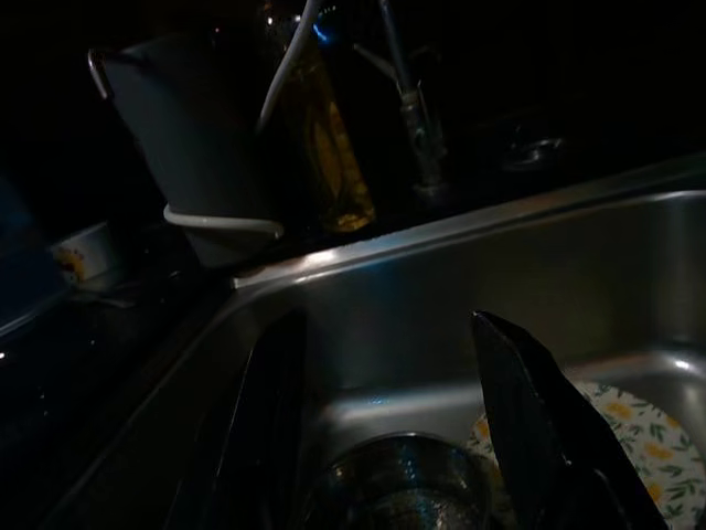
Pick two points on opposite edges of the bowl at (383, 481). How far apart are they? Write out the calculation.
Real span ≈ 14.5 cm
Opposite edges: (313, 481), (487, 481)
Span in the image = 487 - 313 = 174 px
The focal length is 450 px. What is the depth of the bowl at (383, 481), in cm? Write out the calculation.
Distance = focal length * real span / span in the image = 450 * 14.5 / 174 = 37.5 cm
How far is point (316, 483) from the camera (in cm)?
38.6
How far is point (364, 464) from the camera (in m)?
0.39
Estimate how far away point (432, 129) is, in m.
0.46
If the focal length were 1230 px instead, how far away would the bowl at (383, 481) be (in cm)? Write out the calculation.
Distance = focal length * real span / span in the image = 1230 * 14.5 / 174 = 102.5 cm
